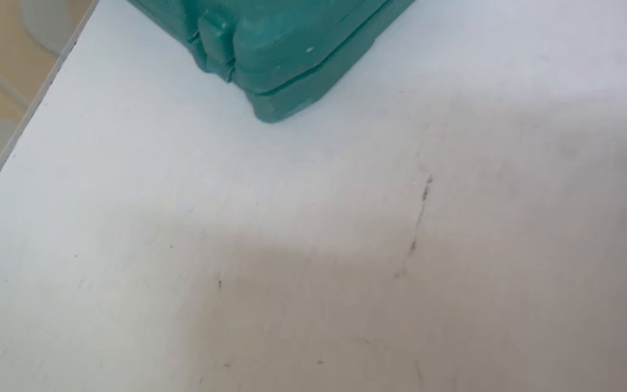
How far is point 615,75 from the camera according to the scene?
0.707ft

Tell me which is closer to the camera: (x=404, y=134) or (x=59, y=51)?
(x=404, y=134)

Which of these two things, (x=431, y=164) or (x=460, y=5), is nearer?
(x=431, y=164)

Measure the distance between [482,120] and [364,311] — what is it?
0.327 ft

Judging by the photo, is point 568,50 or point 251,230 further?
point 568,50

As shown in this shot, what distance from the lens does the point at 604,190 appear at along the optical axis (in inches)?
7.54

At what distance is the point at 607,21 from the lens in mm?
229

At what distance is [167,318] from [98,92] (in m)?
0.138

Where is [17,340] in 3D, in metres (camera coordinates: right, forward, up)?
(-0.139, 0.167, -0.063)

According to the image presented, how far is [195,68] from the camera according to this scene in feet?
0.758

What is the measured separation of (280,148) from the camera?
206 millimetres

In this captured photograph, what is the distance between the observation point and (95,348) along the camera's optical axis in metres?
0.165

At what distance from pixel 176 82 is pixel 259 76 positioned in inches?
2.93

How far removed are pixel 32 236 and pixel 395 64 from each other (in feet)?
0.667

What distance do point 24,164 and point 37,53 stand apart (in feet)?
0.372

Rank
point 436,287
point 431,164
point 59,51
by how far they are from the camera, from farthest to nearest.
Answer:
point 59,51 → point 431,164 → point 436,287

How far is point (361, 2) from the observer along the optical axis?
189mm

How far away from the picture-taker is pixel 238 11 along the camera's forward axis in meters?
0.170

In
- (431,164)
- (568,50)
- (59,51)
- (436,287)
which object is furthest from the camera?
(59,51)

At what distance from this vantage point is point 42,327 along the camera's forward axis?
0.169 metres

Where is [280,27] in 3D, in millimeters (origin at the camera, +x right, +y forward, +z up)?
(-14, 168, 62)

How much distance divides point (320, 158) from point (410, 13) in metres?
0.093

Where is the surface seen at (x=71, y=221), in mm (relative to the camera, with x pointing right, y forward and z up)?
(-125, 193, -12)
